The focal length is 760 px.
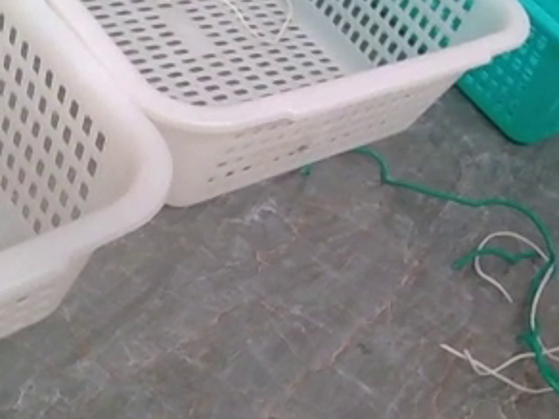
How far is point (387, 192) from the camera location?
474 millimetres

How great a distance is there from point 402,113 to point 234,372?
0.653 ft

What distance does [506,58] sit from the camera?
1.654 ft

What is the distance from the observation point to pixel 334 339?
1.276 feet

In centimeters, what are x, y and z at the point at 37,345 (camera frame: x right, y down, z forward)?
(-11.1, 6.2, 34.8)

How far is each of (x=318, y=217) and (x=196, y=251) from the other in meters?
0.08

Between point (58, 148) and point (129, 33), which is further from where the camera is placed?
point (129, 33)

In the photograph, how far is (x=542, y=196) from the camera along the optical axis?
0.51m

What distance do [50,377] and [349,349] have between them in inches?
5.79

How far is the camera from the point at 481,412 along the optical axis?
1.244 ft

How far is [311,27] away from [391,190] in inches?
6.08

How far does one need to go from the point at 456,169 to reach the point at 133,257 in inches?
9.09

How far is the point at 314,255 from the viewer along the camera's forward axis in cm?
42.4

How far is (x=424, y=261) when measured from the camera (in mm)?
442

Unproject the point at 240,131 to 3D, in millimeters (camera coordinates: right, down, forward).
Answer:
(-16, -33, 327)

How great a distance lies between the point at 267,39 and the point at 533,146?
0.21m

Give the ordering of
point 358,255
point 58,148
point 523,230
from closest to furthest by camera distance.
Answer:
point 58,148 < point 358,255 < point 523,230

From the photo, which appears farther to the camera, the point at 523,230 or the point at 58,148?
the point at 523,230

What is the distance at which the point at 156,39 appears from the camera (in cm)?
50.8

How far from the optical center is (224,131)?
323 millimetres

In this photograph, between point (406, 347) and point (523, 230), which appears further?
point (523, 230)

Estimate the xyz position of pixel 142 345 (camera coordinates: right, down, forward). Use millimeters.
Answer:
(-65, 65, 361)

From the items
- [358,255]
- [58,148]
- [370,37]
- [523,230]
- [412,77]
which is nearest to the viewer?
[58,148]
